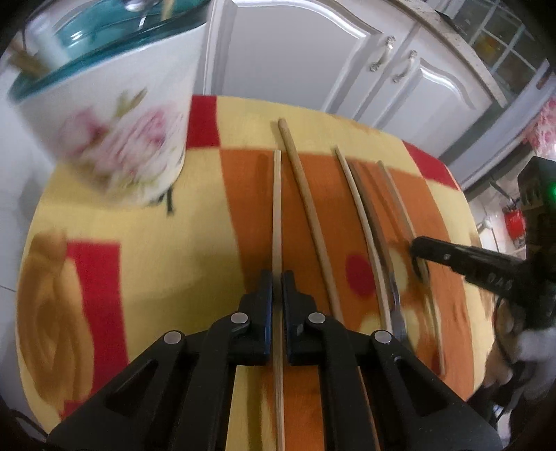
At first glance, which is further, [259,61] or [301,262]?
[259,61]

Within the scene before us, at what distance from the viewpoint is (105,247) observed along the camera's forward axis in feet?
0.372

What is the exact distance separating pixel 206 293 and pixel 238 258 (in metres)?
0.031

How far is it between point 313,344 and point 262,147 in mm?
162

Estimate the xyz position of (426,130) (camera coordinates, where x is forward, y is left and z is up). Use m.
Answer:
(0.508, -0.485, 0.310)

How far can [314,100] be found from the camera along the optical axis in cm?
44.2

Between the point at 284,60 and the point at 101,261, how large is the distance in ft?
1.480

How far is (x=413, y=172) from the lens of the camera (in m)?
0.238

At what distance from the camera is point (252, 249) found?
5.57 inches

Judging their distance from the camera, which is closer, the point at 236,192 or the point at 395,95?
the point at 236,192

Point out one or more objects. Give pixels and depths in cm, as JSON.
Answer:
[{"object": "white floral utensil holder", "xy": [118, 115], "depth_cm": 6.1}, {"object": "dark-handled fork", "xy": [374, 222], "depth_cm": 17.6}, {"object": "pale chopstick", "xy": [358, 208], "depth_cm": 17.7}, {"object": "thicker wooden stick", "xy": [310, 209], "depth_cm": 16.2}]

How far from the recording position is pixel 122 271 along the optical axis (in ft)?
0.365

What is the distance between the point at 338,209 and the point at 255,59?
371 millimetres

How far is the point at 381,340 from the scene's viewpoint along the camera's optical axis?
0.063m

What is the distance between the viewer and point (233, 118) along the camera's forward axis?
19.2cm

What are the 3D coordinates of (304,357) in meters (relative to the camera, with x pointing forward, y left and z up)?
(0.067, -0.011, -0.047)

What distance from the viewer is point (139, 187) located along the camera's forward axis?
11.4 cm

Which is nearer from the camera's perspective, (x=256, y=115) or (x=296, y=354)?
(x=296, y=354)
